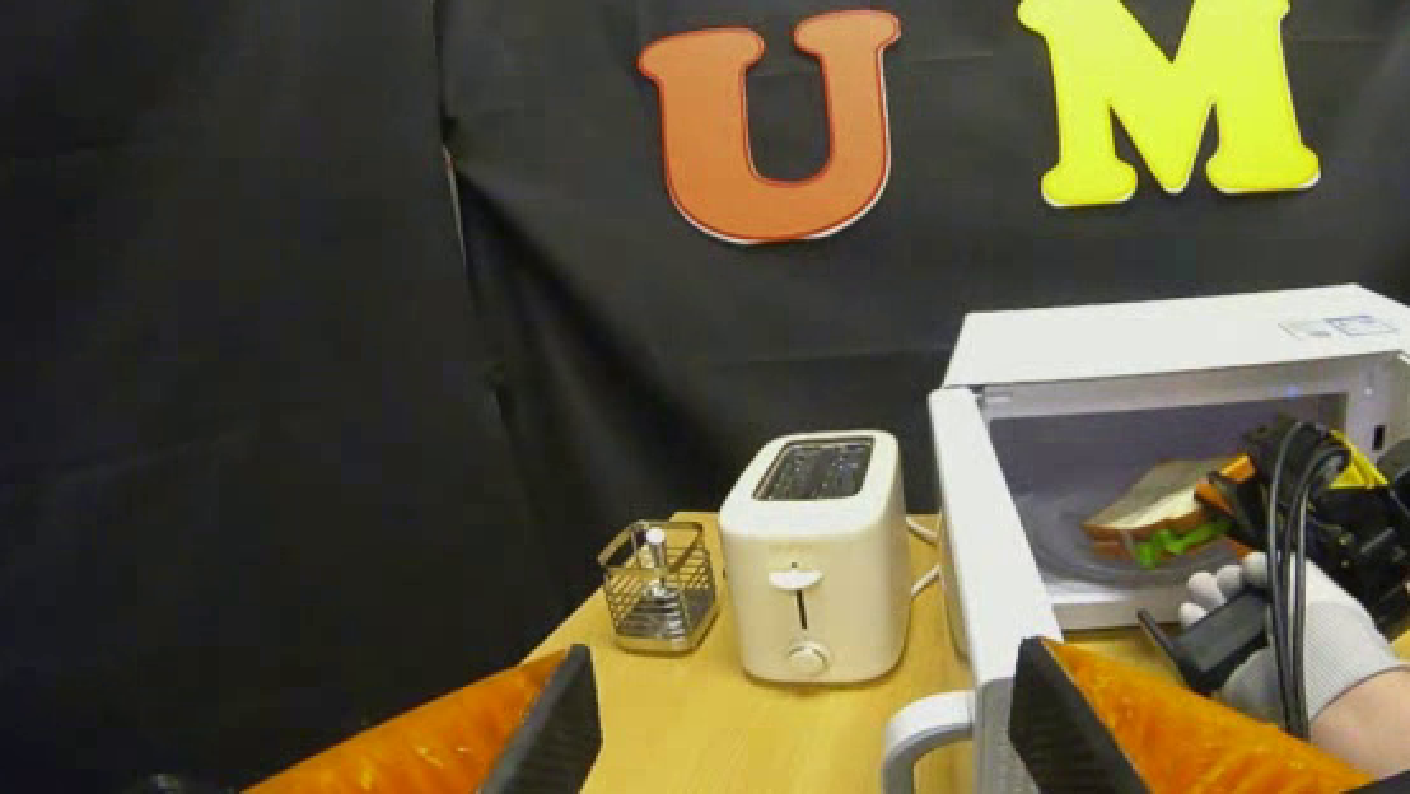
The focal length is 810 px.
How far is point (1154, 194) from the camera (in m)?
0.842
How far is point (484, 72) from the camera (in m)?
0.882
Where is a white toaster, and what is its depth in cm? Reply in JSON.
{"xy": [813, 520], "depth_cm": 50.9}
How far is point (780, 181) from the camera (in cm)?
88.8
